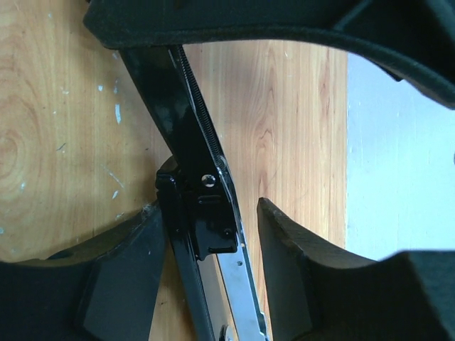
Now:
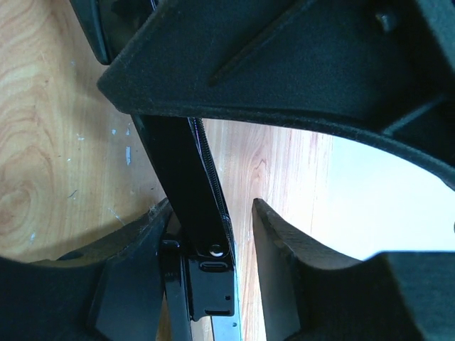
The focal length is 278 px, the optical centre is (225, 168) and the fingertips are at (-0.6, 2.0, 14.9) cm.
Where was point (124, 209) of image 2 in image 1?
[118, 167]
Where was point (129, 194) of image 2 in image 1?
[122, 152]
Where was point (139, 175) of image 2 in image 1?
[132, 134]
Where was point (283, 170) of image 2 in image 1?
[292, 142]
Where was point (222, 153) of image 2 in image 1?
[221, 119]
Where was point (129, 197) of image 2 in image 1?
[122, 156]
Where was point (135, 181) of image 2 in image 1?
[128, 140]
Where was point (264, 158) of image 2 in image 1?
[269, 129]
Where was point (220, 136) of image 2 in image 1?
[217, 101]
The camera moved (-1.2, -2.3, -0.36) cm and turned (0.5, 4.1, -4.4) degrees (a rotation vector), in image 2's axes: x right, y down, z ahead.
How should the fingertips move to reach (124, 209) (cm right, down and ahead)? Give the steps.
In image 1: (118, 167)
Lens distortion: small
Corrected for the turn = (118, 167) rotated by (-0.5, -4.1, 4.4) degrees = (95, 160)
Disparity in y = 160 − 209 = -49 px
Pixels from centre = 160 − 168 = -8 px
Depth = (focal length × move down − pixels from centre × move ahead) ÷ disparity = (278 × (-2.3) − (-8) × (-0.36)) ÷ (-49) = (-639.4 − 2.88) ÷ (-49) = -642.28 ÷ (-49) = 13.1 cm
Right of the camera = (x − centre x) × depth ÷ focal length = (124 − 225) × 13.1 ÷ 278 = -4.8 cm
Down from the camera = (y − centre y) × depth ÷ focal length = (209 − 168) × 13.1 ÷ 278 = 1.9 cm
From the fingertips = (right, down, depth) − fingertips = (-4.8, 1.9, 13.1) − (-0.6, 2.0, 14.9) = (-4.2, -0.1, -1.8) cm
Between the fingers? maybe
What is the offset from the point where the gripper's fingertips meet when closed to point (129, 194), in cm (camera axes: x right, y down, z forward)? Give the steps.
In image 1: (122, 152)
Lens distortion: small
Corrected for the turn = (122, 152) rotated by (-0.5, -4.1, 4.4) degrees = (100, 145)
Disparity in y = 145 − 194 = -49 px
Pixels from centre = 145 − 168 = -23 px
Depth = (focal length × move down − pixels from centre × move ahead) ÷ disparity = (278 × (-2.3) − (-23) × (-0.36)) ÷ (-49) = (-639.4 − 8.28) ÷ (-49) = -647.68 ÷ (-49) = 13.2 cm
Right of the camera = (x − centre x) × depth ÷ focal length = (129 − 225) × 13.2 ÷ 278 = -4.6 cm
Down from the camera = (y − centre y) × depth ÷ focal length = (194 − 168) × 13.2 ÷ 278 = 1.2 cm
From the fingertips = (right, down, depth) − fingertips = (-4.6, 1.2, 13.2) − (-0.6, 2.0, 14.9) = (-4.0, -0.8, -1.7) cm
Between the fingers? maybe
